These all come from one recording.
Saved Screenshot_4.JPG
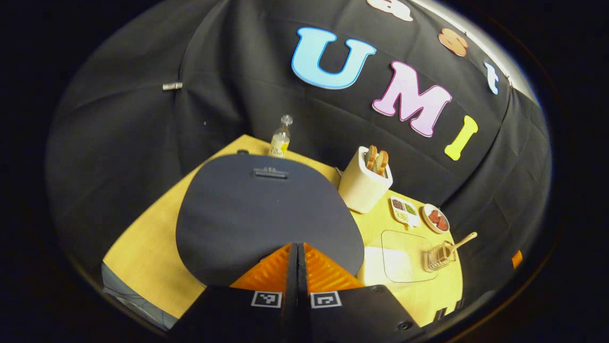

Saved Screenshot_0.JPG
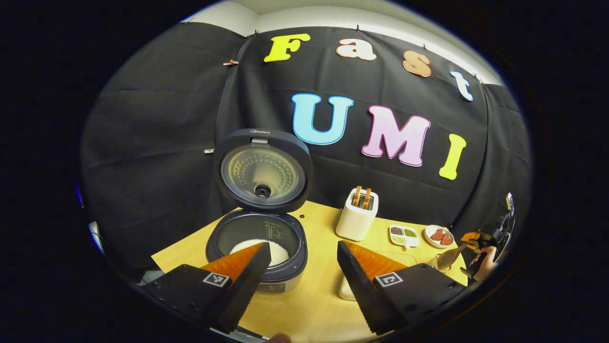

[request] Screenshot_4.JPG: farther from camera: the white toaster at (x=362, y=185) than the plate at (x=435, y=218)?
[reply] no
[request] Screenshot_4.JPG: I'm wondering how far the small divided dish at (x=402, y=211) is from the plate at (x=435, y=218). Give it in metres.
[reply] 0.24
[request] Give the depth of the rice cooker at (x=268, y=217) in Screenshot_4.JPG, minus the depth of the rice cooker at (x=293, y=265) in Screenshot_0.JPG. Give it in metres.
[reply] -0.07
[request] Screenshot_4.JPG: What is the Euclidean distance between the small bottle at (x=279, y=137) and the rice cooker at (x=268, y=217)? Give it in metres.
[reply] 0.43
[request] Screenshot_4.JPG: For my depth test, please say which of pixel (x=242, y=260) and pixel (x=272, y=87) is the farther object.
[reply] pixel (x=272, y=87)
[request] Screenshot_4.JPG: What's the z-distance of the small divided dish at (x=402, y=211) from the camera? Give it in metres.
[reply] 0.60
